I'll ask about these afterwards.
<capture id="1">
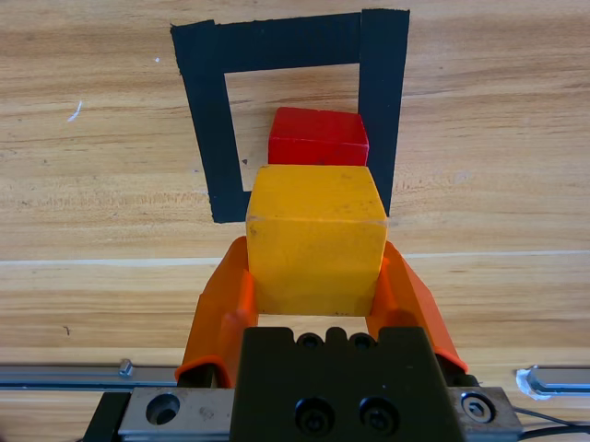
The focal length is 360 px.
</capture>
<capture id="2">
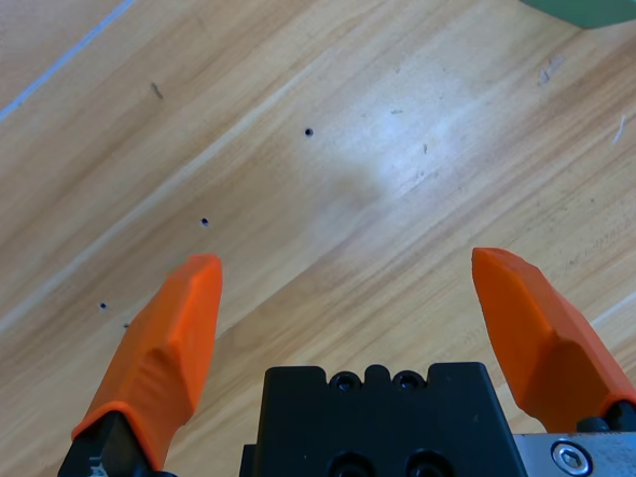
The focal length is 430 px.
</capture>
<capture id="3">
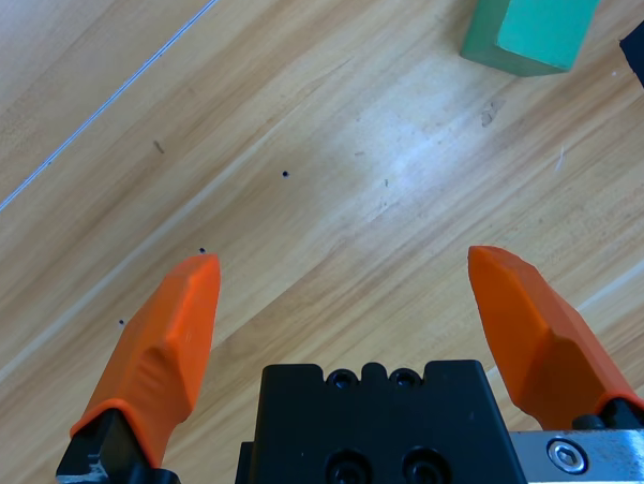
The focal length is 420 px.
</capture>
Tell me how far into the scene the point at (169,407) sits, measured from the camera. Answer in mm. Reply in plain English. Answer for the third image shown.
The z-distance from the camera to the point at (169,407) is 96 millimetres.

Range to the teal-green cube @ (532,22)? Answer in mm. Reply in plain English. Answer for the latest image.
The depth of the teal-green cube @ (532,22) is 189 millimetres.

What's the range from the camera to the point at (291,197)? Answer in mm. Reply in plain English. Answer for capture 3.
The camera sees the point at (291,197) at a depth of 245 millimetres.

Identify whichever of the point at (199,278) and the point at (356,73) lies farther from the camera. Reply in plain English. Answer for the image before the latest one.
Comparing the point at (356,73) and the point at (199,278), the more distant object is the point at (356,73).

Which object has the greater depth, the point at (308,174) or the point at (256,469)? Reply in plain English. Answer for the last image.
Comparing the point at (308,174) with the point at (256,469), the object at greater depth is the point at (308,174).

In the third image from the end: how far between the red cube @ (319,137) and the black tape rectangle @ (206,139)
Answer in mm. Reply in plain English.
Straight-line distance, the red cube @ (319,137) to the black tape rectangle @ (206,139): 70 millimetres.

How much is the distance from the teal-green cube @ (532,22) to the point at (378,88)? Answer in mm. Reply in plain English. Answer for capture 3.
A straight line from the teal-green cube @ (532,22) to the point at (378,88) would be 78 millimetres long.

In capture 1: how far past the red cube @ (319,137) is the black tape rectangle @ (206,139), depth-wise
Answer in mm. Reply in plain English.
Relative to the red cube @ (319,137), the black tape rectangle @ (206,139) is further back by 42 millimetres.

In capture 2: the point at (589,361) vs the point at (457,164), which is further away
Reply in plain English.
Ranking the point at (589,361) and the point at (457,164) by depth, the farther comes out as the point at (457,164).

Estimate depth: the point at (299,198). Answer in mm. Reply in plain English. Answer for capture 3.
Relative to the camera, the point at (299,198) sits at a depth of 246 millimetres.

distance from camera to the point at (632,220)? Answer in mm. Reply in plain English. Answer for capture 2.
From where the picture was taken, the point at (632,220) is about 237 millimetres away.

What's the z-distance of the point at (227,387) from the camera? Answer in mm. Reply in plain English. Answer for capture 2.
The point at (227,387) appears at a camera distance of 240 millimetres.

